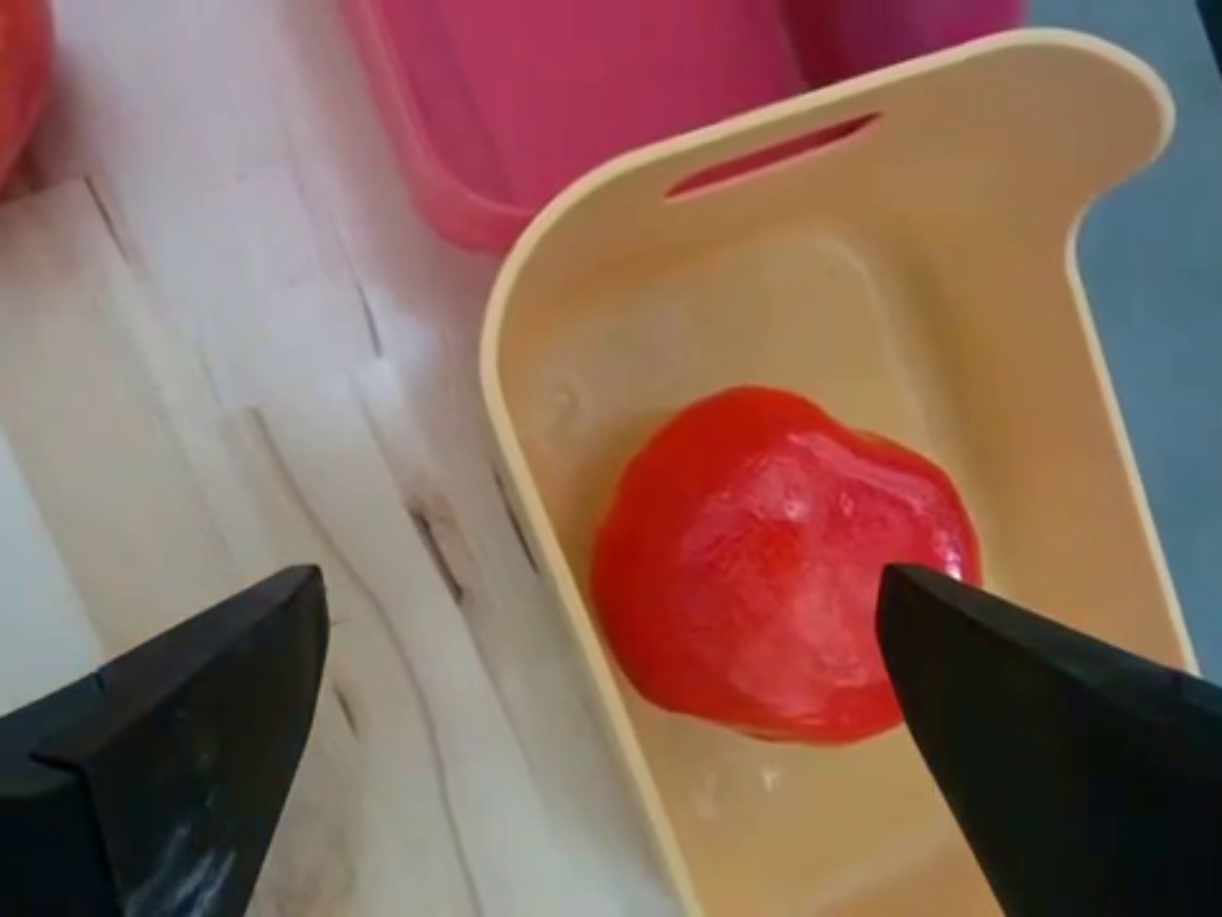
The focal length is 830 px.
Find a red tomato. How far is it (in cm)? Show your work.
Pixel: (767, 508)
Edge pixels: (708, 718), (850, 428)
Span in the image = √((850 − 708)² + (718 − 428)²) = 323 px
Physical span ≈ 6.6 cm
Depth = focal length × physical span ÷ span in the image = 830 × 6.6 ÷ 323 = 17.0 cm
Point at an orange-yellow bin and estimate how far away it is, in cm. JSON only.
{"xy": [854, 278], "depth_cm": 22.2}
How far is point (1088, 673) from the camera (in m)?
0.073
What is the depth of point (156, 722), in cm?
6.6
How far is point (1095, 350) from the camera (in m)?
0.184
